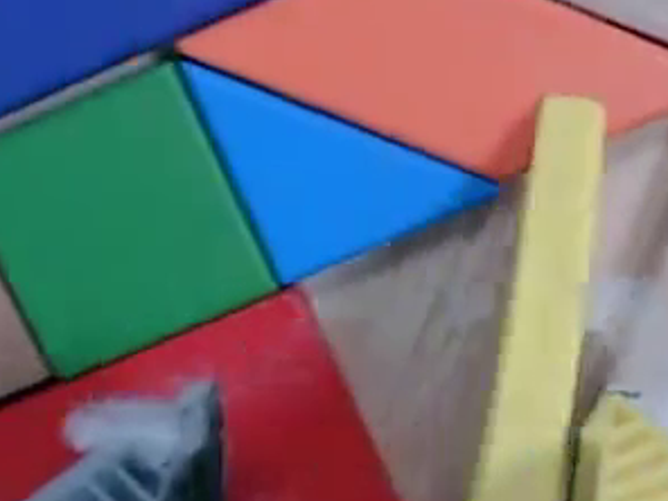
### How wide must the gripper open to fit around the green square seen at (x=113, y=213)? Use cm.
3.7 centimetres.

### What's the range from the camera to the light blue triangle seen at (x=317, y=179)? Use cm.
14.5 centimetres.

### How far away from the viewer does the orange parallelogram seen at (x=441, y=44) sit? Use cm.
14.2 centimetres.

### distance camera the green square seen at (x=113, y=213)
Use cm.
14.9 centimetres.

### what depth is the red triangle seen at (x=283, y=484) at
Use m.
0.159 metres.

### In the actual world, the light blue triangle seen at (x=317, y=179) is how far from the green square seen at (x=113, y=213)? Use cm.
3.0 centimetres.

